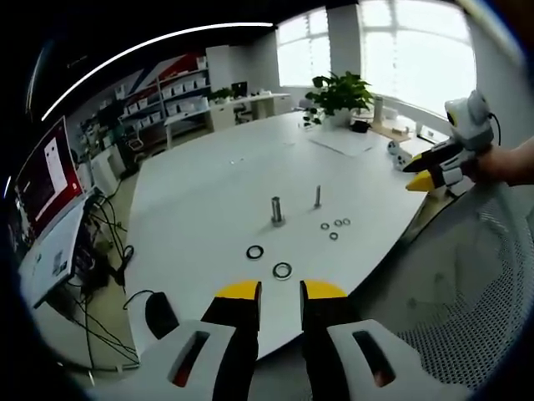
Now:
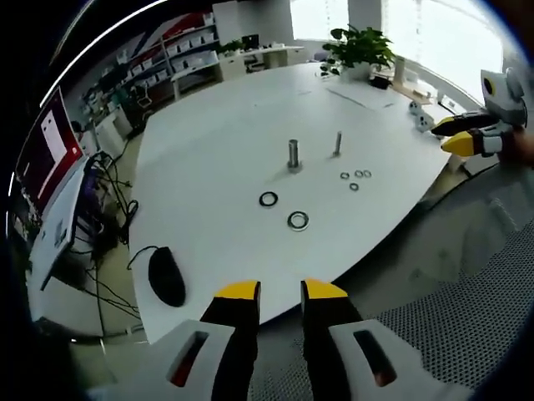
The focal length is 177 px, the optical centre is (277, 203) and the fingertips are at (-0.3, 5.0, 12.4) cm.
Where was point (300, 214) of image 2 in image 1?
[284, 265]
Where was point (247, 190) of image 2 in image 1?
[234, 243]
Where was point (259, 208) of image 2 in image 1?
[246, 260]
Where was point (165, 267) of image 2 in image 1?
[161, 311]
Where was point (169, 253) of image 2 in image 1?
[165, 298]
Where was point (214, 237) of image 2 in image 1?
[206, 286]
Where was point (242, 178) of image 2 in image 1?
[230, 232]
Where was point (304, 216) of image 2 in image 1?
[287, 267]
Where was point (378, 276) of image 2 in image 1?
[367, 310]
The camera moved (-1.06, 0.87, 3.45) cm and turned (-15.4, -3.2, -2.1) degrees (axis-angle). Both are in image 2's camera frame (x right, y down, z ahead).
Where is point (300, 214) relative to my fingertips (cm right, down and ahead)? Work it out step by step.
In image 1: (284, 265)
Lens distortion: small
Without the rotation = (284, 265) rotated by (15.4, 3.2, 2.1) degrees = (292, 216)
Disparity in x = 292 - 300 = -8 px, too small to triangulate
Estimated depth ~ 29.8 cm
Right of the camera ~ 3.9 cm
Down from the camera ~ 2.0 cm
From the fingertips = (right, down, depth) - fingertips = (3.9, 2.0, 29.8) - (-0.3, 5.0, 12.4) = (4.2, -3.0, 17.4) cm
Between the fingers? no
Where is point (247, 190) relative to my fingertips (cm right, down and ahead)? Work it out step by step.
In image 1: (234, 243)
Lens distortion: small
Without the rotation = (234, 243) rotated by (15.4, 3.2, 2.1) degrees = (245, 193)
Disparity in y = 193 - 190 = 3 px, too small to triangulate
Estimated depth ~ 34.1 cm
Right of the camera ~ -6.0 cm
Down from the camera ~ -2.6 cm
From the fingertips = (right, down, depth) - fingertips = (-6.0, -2.6, 34.1) - (-0.3, 5.0, 12.4) = (-5.7, -7.6, 21.7) cm
Between the fingers? no
